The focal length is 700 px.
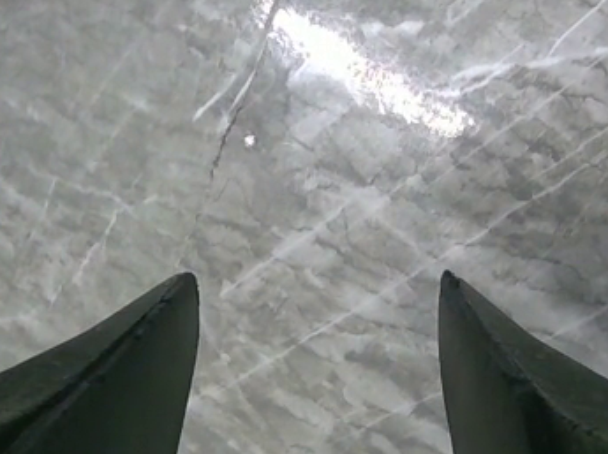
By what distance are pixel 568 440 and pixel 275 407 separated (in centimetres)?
19.6

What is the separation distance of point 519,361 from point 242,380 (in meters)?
0.175

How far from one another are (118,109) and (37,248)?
0.085 metres

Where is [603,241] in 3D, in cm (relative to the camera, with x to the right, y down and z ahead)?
(7.7, 0.4, 17.3)

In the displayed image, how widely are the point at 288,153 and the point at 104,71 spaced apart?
81mm

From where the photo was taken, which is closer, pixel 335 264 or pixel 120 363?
pixel 120 363

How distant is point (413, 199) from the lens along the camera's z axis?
199 millimetres

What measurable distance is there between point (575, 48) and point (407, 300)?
0.087 m

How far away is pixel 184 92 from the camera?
0.233 metres

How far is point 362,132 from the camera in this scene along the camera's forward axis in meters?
0.201

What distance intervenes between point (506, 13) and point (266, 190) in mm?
94

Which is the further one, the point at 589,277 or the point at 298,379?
the point at 298,379

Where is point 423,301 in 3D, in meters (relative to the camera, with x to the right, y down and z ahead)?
(0.036, 0.022, 0.207)

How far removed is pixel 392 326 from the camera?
21.5 centimetres

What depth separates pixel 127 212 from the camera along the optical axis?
0.264m

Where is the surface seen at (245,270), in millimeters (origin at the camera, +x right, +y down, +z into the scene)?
(-20, 15, 241)

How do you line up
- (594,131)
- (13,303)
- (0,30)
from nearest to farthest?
(594,131) < (0,30) < (13,303)

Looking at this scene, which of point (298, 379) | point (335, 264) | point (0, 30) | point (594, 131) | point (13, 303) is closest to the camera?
point (594, 131)

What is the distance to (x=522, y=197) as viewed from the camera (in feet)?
0.594

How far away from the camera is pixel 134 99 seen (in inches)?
9.67

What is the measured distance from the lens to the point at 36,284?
30.9cm

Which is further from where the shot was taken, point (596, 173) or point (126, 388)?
point (596, 173)

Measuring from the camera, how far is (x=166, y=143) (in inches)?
9.59
